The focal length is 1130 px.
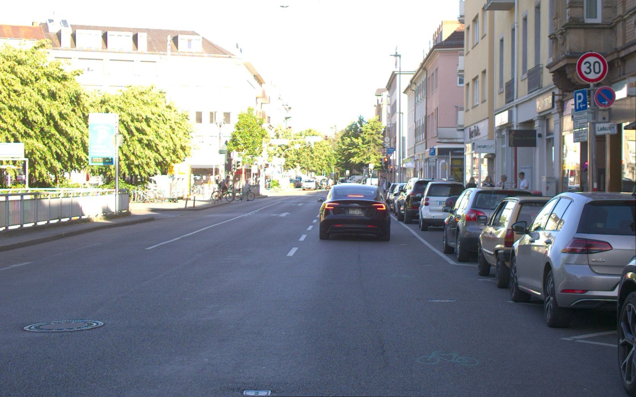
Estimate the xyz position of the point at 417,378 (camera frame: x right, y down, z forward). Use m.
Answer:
(0.77, 1.40, 8.65)

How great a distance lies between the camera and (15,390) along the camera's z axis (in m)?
7.93

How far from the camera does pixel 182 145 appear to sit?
234 ft

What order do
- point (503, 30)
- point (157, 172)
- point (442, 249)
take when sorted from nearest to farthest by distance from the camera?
point (442, 249) < point (503, 30) < point (157, 172)

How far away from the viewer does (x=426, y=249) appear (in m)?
24.7

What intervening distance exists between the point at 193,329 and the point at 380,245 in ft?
47.8

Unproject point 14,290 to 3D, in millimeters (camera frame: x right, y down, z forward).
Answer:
(-4033, 1285, 15181)

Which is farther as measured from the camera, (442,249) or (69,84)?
(69,84)

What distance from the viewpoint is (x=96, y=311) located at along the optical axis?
12.5 meters

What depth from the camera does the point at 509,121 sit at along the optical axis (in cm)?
4927

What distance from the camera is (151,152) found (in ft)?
218

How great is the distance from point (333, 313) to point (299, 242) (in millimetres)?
13427

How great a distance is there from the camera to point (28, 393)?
783 centimetres

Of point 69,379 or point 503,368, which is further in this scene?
point 503,368

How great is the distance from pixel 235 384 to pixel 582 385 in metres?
2.58

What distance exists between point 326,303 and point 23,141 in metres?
34.3

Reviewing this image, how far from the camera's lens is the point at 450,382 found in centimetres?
843

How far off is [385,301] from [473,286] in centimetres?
262

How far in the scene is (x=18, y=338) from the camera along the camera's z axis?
34.6 ft

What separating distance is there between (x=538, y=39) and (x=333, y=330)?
32.1 metres

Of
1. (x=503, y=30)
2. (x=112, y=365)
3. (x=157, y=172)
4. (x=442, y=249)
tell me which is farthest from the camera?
(x=157, y=172)

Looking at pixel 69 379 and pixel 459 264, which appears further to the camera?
pixel 459 264

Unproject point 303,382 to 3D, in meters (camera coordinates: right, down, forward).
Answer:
(-0.09, 1.38, 8.37)
